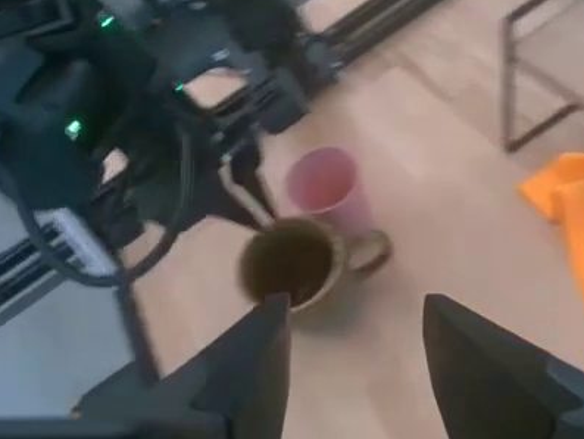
| TCP to the pink cup along tool axis (meters) | 0.411 |
